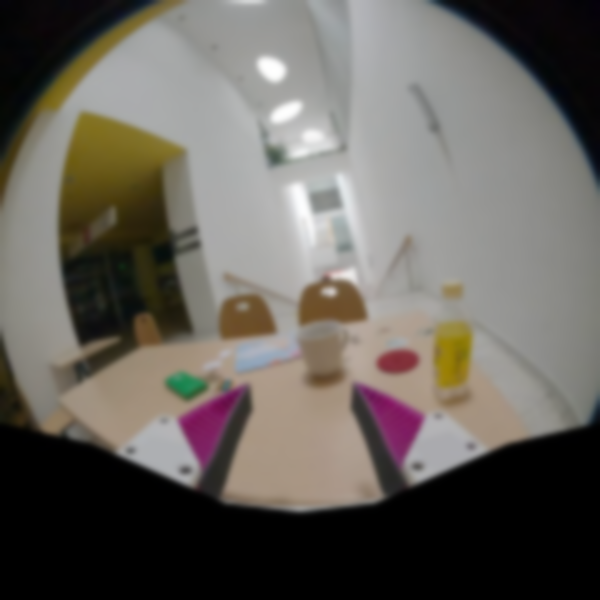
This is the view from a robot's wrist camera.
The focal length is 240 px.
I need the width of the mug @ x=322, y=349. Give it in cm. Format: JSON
{"estimate_cm": 8.3}
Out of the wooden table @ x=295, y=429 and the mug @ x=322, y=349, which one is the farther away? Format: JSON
{"estimate": "mug"}
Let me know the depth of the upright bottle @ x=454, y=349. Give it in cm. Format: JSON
{"estimate_cm": 26.1}
